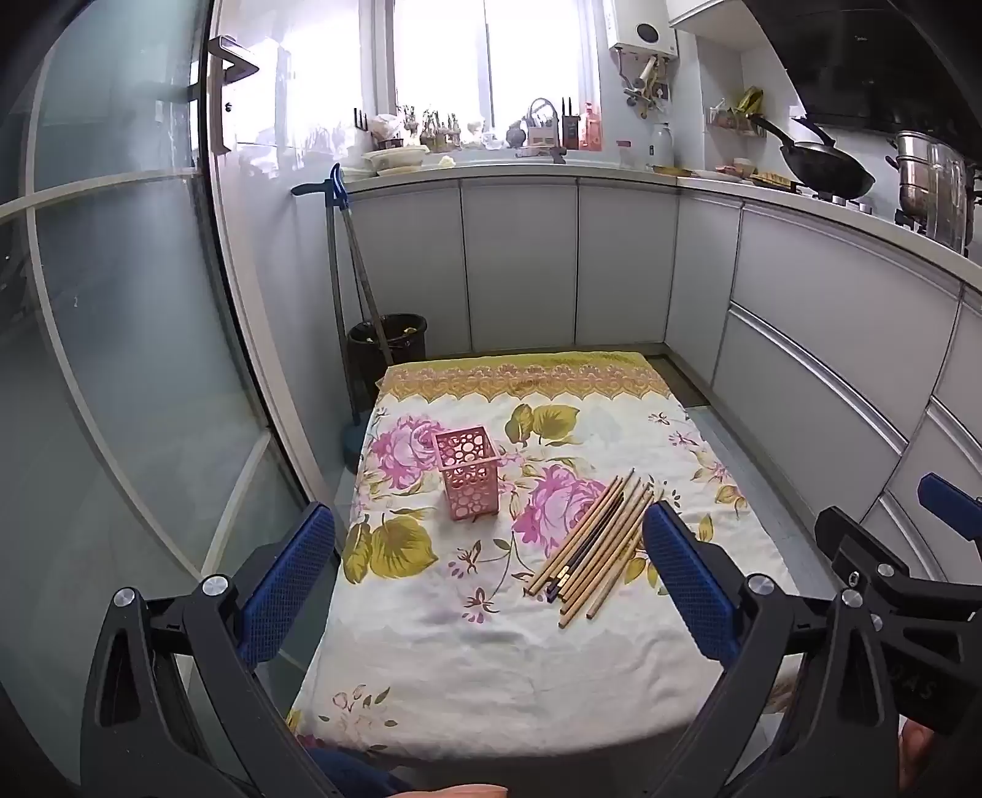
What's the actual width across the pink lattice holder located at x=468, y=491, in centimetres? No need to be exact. Looks like 7 cm.
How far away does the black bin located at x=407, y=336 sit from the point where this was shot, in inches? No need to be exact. The camera is 43 in from the black bin located at x=407, y=336.
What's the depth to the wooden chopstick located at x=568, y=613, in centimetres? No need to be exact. I'd estimate 37 cm.
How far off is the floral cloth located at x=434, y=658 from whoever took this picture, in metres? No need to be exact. Maybe 0.33 m.
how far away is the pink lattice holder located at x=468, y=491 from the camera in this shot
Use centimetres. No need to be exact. Roughly 49 cm.
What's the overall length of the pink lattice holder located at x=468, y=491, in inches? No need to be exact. Looks like 5 in.
